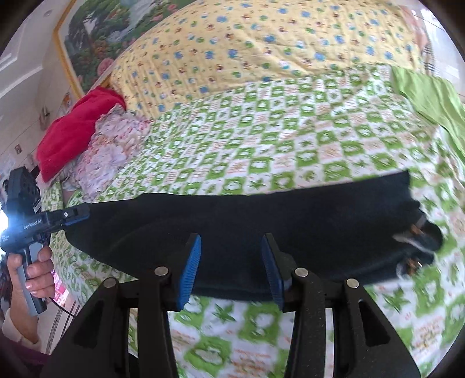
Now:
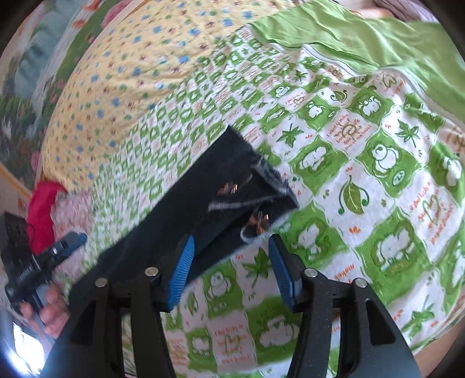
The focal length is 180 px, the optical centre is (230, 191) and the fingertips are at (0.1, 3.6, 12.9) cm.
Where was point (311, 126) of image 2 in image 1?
[441, 206]
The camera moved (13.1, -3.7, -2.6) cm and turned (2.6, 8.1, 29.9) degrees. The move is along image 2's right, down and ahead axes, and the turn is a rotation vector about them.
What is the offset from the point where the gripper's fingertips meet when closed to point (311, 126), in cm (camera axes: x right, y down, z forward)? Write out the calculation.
Match in image 1: (441, 206)
Lens distortion: too large to triangulate
Depth by eye ≈ 15.1 cm
Right of the camera ≈ 7.7 cm
Down from the camera ≈ -6.2 cm
Offset = (right, down, depth) - fingertips = (7.7, -6.2, 15.1) - (0.1, 3.6, 12.9) = (7.6, -9.8, 2.2) cm
Between the fingers? no
